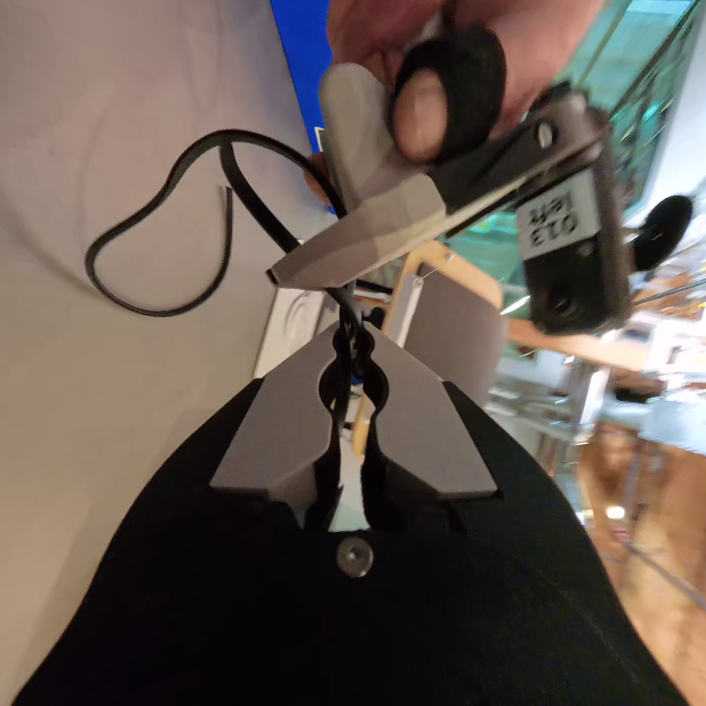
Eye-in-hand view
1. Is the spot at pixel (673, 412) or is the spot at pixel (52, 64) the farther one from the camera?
the spot at pixel (673, 412)
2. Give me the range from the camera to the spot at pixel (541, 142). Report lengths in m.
0.09 meters
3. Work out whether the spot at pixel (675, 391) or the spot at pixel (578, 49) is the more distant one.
the spot at pixel (578, 49)
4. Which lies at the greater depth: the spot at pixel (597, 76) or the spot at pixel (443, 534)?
the spot at pixel (597, 76)
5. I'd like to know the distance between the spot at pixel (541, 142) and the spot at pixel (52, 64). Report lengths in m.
0.22 meters
